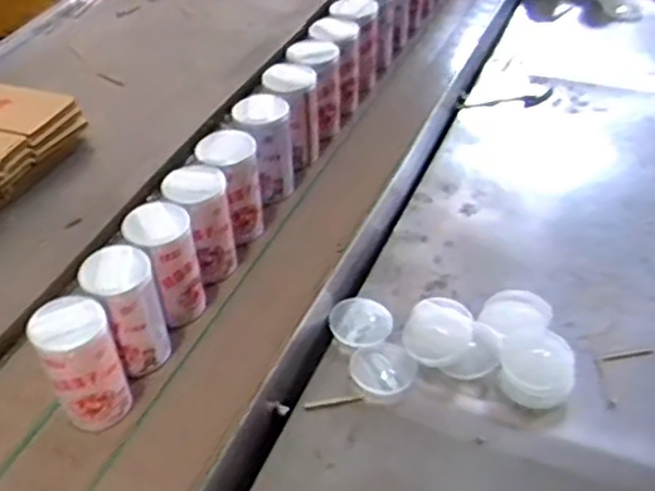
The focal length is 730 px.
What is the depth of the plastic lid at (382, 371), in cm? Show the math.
Edge pixels: (348, 369), (417, 369)
True span ≈ 7.1 cm
Span in pixels = 417 - 348 = 69 px
Distance from the camera = focal length · true span / span in pixels = 730 · 7.1 / 69 = 75.1 cm
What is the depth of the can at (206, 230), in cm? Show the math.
Edge pixels: (181, 167), (232, 273)
True span ≈ 12.8 cm
Span in pixels = √((232 - 181)² + (273 - 167)²) = 118 px
Distance from the camera = focal length · true span / span in pixels = 730 · 12.8 / 118 = 79.2 cm
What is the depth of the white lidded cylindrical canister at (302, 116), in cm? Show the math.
Edge pixels: (276, 63), (316, 160)
True span ≈ 13.5 cm
Span in pixels = √((316 - 276)² + (160 - 63)²) = 105 px
Distance from the camera = focal length · true span / span in pixels = 730 · 13.5 / 105 = 93.9 cm
